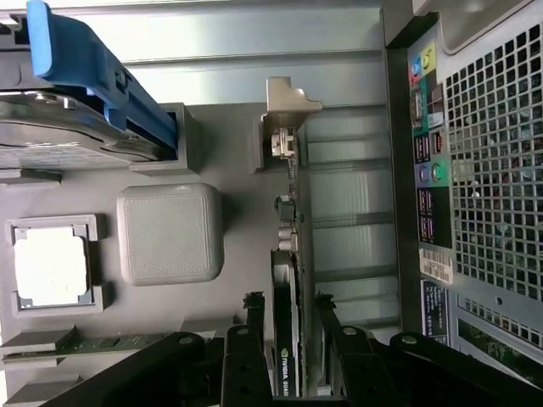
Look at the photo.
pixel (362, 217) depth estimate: 0.244 metres
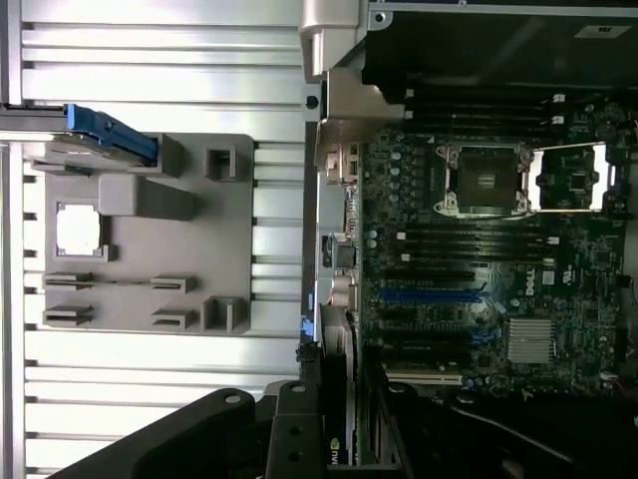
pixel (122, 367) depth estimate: 0.423 metres
